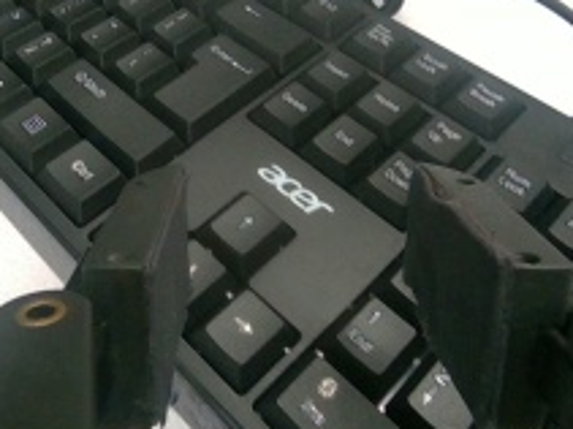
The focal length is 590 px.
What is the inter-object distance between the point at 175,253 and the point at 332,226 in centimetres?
6.8

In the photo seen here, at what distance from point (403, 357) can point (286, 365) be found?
2.5 centimetres

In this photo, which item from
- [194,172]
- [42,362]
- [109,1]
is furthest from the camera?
[109,1]

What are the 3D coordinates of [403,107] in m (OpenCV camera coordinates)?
(0.033, -0.031, 0.169)

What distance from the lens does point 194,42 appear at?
0.185m

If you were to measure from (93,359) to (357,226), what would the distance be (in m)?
0.096

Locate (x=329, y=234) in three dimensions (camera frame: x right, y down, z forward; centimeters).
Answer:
(1.1, 0.5, 15.0)

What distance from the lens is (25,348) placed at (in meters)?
0.063

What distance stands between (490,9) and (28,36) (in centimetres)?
17.4

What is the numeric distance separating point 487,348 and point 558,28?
0.636 ft

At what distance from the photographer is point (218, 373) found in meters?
0.131

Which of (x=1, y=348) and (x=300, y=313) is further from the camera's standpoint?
(x=300, y=313)

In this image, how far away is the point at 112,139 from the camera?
6.32 inches

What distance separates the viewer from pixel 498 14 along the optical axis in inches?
9.19

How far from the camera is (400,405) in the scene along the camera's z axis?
126 mm

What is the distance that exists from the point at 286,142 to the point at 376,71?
4.0 cm

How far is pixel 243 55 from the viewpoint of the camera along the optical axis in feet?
0.588

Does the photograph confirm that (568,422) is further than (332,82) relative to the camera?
No

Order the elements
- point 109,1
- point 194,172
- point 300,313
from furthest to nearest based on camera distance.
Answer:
point 109,1 → point 194,172 → point 300,313

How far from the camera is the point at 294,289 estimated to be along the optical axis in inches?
5.59

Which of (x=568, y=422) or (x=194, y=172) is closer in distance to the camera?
(x=568, y=422)

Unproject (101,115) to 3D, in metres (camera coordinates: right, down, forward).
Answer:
(-0.053, -0.029, 0.165)

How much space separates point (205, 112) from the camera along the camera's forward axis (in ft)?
0.544
